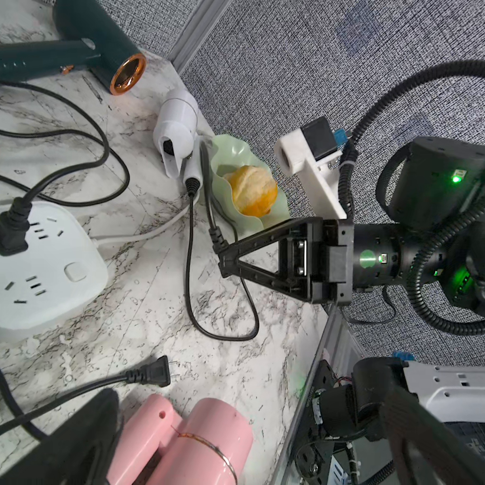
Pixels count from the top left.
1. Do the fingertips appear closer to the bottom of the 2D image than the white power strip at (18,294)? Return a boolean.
True
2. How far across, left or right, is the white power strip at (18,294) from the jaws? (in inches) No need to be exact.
7 to the left
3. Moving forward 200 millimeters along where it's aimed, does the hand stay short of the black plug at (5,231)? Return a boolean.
False
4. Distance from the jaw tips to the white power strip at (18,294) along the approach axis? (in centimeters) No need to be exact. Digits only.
10
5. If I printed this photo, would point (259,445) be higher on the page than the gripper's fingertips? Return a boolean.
False
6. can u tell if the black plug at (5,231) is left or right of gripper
left
